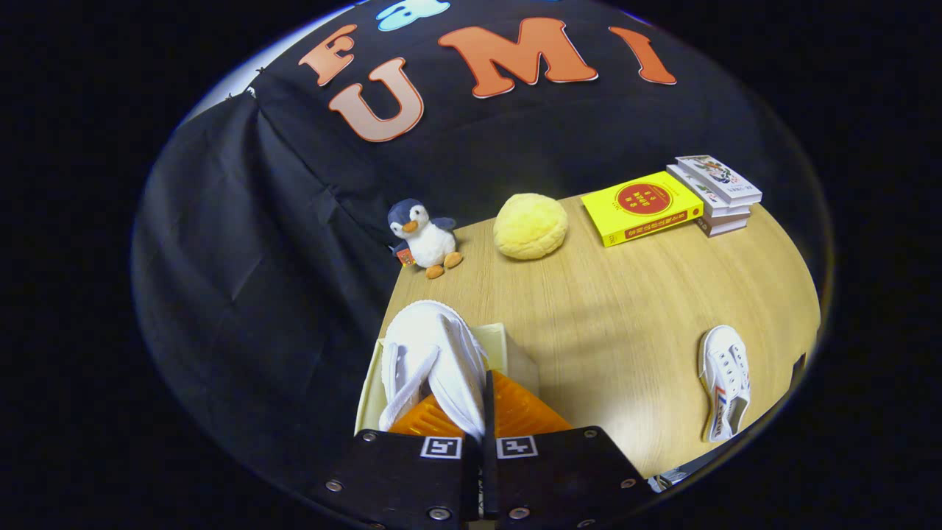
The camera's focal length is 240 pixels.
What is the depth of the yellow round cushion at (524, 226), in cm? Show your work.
True size ≈ 15.7 cm
Edges: (493, 226), (569, 226)
Size in the image = 569 - 493 = 76 px
Depth = focal length × true size / size in the image = 240 × 15.7 / 76 = 49.6 cm
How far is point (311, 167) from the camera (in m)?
0.669
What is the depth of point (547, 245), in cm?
46.5
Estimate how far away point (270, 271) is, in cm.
57.6
